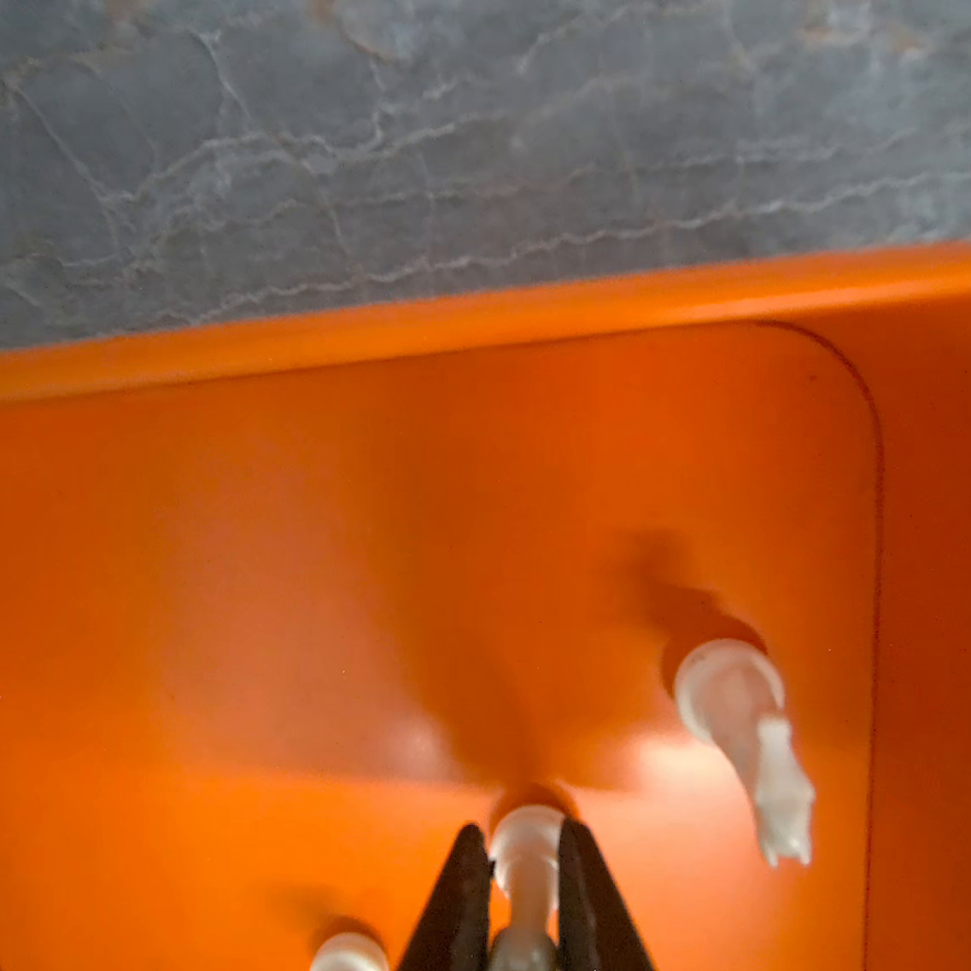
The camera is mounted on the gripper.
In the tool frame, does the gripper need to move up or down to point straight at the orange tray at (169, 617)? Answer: up
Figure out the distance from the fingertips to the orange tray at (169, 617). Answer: 2.9 inches
